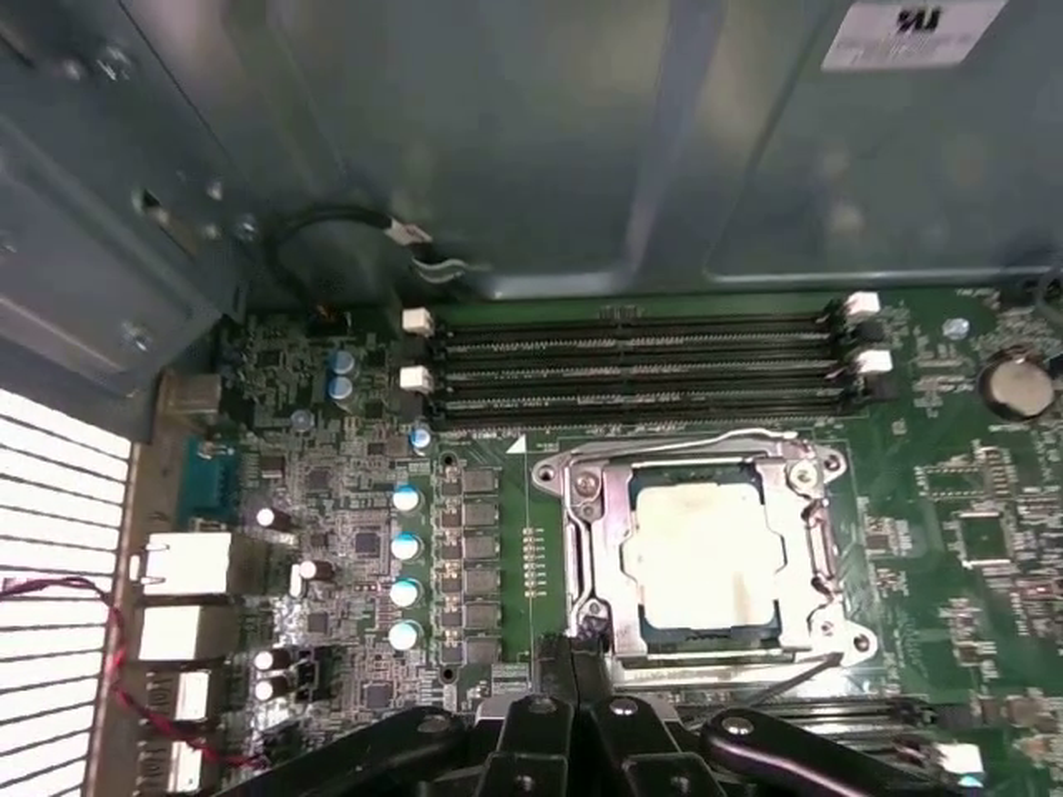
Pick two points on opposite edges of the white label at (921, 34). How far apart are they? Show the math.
Real span ≈ 3.0 cm
Edges: (835, 36), (981, 34)
Span in pixels = √((981 − 835)² + (36 − 34)²) = 146 px
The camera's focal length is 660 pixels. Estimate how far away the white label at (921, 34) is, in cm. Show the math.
Depth = focal length × real span ÷ span in pixels = 660 × 3.0 ÷ 146 = 13.6 cm
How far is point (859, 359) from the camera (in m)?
0.213
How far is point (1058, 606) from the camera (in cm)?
20.5
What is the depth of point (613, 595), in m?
0.202
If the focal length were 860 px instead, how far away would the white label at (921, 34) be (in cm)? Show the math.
Depth = focal length × real span ÷ span in pixels = 860 × 3.0 ÷ 146 = 17.7 cm
